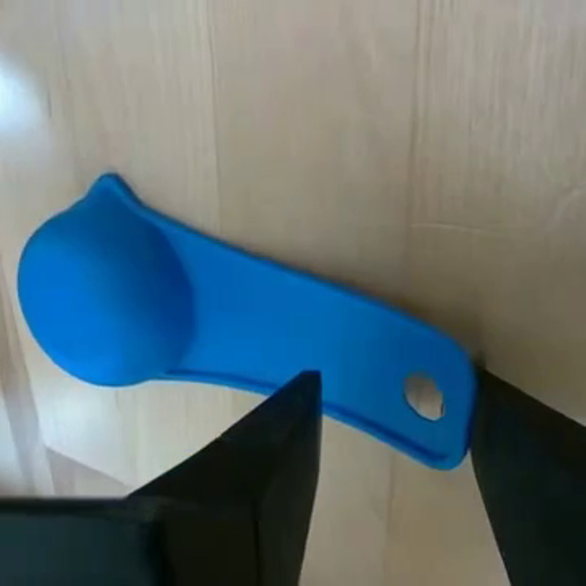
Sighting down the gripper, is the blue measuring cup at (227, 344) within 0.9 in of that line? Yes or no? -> no
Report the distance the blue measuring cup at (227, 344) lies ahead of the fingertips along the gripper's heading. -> 0.9 in forward.
